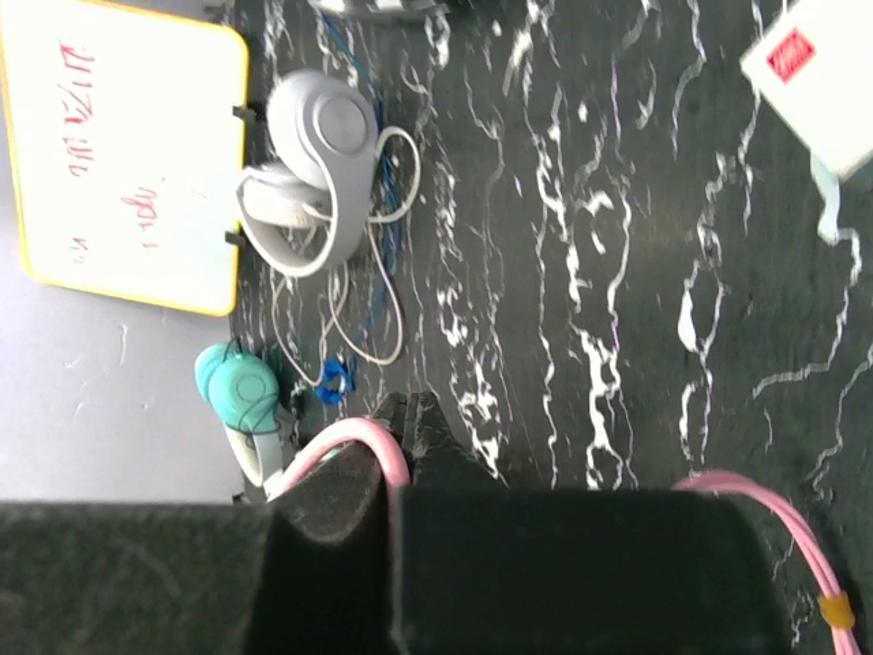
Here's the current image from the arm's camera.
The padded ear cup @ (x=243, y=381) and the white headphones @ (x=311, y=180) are thirty-one centimetres apart.
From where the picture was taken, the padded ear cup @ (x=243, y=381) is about sixty-nine centimetres away.
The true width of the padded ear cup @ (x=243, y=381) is eight centimetres.
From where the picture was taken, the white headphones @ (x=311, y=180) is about forty-six centimetres away.
